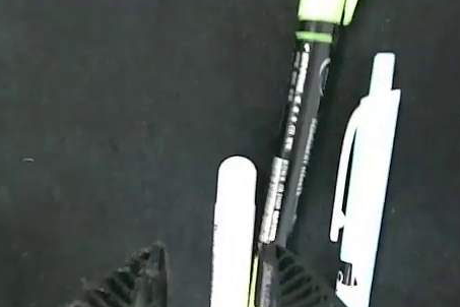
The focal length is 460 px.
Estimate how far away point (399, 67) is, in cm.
13.7
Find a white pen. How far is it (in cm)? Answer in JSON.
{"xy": [370, 135], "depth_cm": 14.2}
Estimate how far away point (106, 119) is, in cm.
14.8
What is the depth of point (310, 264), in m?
0.159
